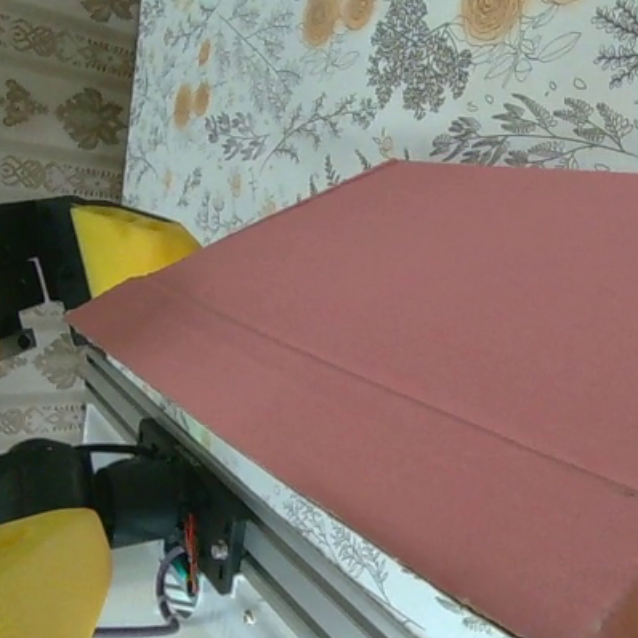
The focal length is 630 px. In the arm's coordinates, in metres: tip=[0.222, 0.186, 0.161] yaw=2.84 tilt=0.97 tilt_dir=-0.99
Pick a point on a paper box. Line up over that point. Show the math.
Paper box: pixel (534, 375)
Going straight down, the gripper lands at: (416, 534)
Error right in the image ≈ 0.002 m
Error up in the image ≈ 0.024 m
Image right, in the arm's axes = (cos(yaw), sin(yaw)) = (cos(2.84), sin(2.84)) = (-0.955, 0.297)
Image up, in the arm's axes = (-sin(yaw), cos(yaw)) = (-0.297, -0.955)
Move = error right × image right + error up × image up = 0.002 × (-0.955, 0.297) + 0.024 × (-0.297, -0.955) = (-0.009, -0.022) m
Goal = tip + move = (0.222, 0.186) + (-0.009, -0.022) = (0.213, 0.164) m
Distance to move = √((-0.009)² + (-0.022)²) = 0.024 m
Already lined up (within 0.02 m)? 0.024 ≥ 0.02, so no
